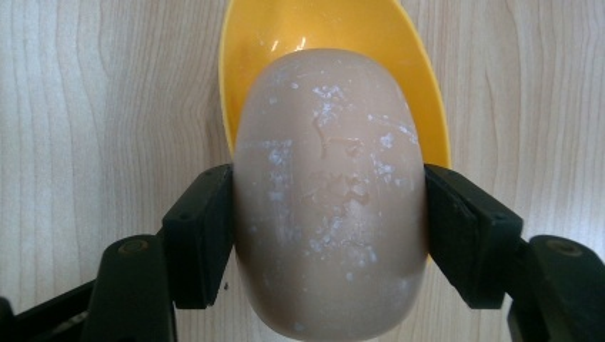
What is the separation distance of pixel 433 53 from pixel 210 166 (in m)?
0.136

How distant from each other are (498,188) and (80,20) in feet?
0.773

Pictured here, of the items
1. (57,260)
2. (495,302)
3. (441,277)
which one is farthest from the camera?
(441,277)

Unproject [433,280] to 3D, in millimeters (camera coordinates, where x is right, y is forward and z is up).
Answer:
(73, 172, -61)

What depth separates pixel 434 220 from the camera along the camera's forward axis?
0.277 ft

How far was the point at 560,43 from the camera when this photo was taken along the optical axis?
0.183 metres

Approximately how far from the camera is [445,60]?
0.174m

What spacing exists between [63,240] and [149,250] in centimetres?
11.8

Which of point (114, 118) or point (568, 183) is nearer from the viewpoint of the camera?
point (114, 118)

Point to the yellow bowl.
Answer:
[244,64]

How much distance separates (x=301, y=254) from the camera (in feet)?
0.241

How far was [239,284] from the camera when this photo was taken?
0.519 ft

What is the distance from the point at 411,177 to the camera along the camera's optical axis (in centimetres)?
8.3

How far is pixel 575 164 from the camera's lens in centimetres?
18.4

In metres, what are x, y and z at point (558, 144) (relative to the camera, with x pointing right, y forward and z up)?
(0.152, 0.182, 0.015)

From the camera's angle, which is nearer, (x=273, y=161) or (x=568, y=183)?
(x=273, y=161)

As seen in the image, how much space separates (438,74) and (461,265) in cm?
13.1

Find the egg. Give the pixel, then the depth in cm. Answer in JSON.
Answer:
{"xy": [328, 193], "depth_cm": 7.4}

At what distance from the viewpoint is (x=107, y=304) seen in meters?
0.051
